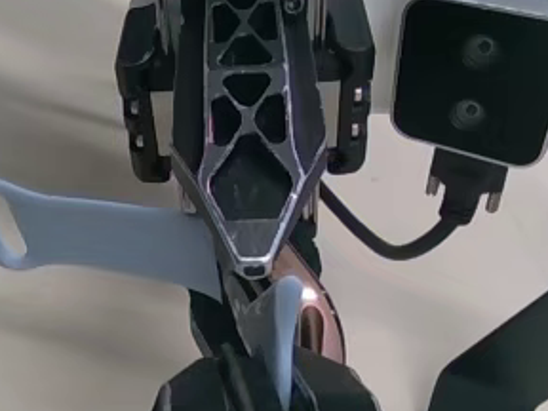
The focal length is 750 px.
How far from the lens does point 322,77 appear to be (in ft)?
0.606

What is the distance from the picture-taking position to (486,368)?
0.302m

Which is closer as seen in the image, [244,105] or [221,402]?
[221,402]

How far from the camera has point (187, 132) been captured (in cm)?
13.7

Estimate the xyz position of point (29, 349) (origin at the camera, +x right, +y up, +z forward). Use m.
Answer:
(-0.073, -0.042, 0.212)

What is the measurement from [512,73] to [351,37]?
0.131 feet

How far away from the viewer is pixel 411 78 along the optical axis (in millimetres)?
203

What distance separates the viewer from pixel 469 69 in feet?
0.640

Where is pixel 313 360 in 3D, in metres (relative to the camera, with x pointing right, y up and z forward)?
(0.004, -0.017, 0.081)

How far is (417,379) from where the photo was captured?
31.3cm

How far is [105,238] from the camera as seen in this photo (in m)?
0.137

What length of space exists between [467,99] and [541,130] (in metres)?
0.019

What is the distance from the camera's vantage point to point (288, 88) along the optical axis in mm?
143

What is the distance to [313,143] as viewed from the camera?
13.5 centimetres

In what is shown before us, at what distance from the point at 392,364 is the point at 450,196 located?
4.40 inches

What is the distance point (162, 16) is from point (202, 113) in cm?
4.7

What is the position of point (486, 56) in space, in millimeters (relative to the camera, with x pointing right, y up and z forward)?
(49, 35, 192)

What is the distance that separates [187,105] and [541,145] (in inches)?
3.86

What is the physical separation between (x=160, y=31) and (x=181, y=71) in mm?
33
